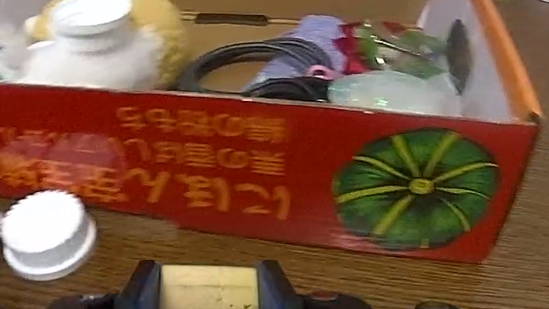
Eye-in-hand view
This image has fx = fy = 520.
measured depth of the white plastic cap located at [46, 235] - 20.3 cm
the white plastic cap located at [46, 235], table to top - 1.7 cm
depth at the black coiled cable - 31.5 cm
